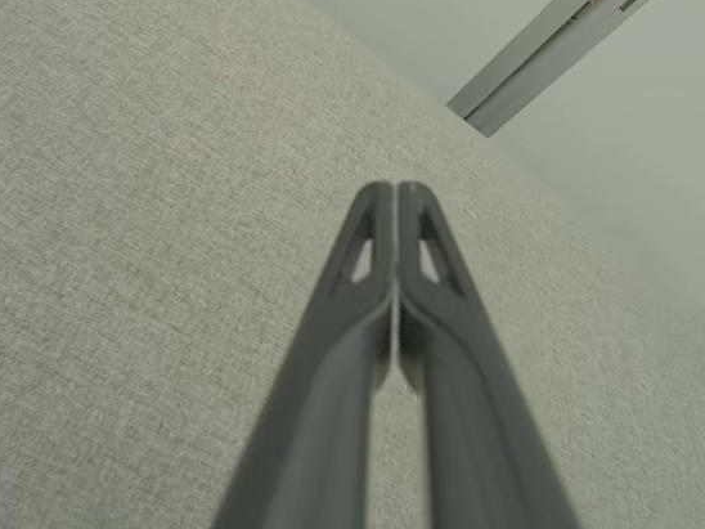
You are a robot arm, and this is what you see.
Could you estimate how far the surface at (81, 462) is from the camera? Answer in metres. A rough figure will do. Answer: About 0.17 metres.
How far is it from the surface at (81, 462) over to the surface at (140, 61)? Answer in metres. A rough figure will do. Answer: About 0.16 metres.
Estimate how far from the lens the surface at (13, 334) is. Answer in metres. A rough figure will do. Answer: About 0.18 metres.
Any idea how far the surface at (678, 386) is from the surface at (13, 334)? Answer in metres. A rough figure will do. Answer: About 0.38 metres.
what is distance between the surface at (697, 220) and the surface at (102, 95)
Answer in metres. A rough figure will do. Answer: About 0.82 metres.
